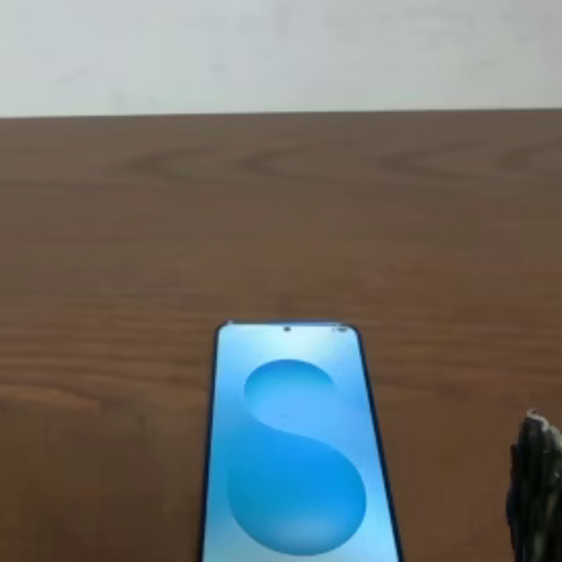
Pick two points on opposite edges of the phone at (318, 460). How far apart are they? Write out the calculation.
Actual size ≈ 7.3 cm
Opposite edges: (207, 460), (383, 460)
Size in the image = 383 - 207 = 176 px
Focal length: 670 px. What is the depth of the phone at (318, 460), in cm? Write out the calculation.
Distance from the camera = focal length × actual size / size in the image = 670 × 7.3 / 176 = 27.8 cm
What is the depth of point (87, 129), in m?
0.586
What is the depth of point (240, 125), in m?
0.591
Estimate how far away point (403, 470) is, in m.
0.285
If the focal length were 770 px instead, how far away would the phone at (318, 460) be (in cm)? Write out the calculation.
Distance from the camera = focal length × actual size / size in the image = 770 × 7.3 / 176 = 31.9 cm
